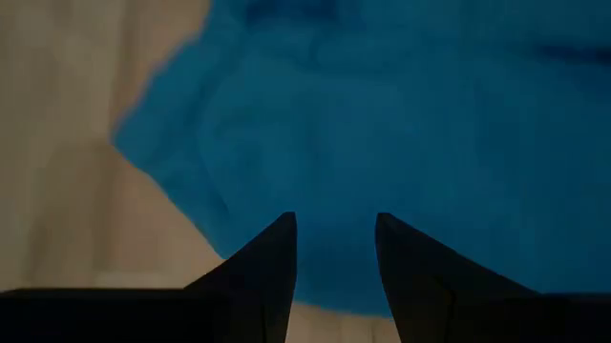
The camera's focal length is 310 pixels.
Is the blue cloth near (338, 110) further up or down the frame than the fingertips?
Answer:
up
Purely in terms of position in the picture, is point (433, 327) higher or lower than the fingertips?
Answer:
lower
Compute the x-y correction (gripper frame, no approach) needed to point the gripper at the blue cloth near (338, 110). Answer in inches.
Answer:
right by 0.3 / up by 1.2
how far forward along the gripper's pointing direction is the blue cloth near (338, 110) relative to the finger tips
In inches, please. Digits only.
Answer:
2.6
